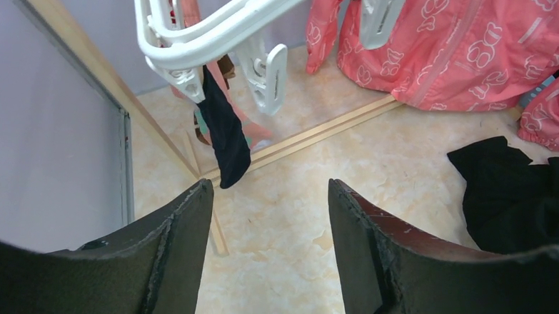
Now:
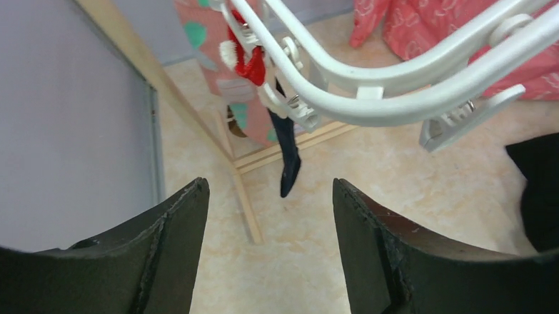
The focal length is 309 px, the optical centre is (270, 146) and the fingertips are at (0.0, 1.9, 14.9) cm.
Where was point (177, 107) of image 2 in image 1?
[147, 129]
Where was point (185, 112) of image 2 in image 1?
[155, 133]
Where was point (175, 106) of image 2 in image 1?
[146, 128]
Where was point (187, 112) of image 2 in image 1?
[157, 133]
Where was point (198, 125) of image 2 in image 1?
[167, 145]
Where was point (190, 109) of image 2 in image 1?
[161, 132]
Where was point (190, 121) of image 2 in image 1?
[160, 142]
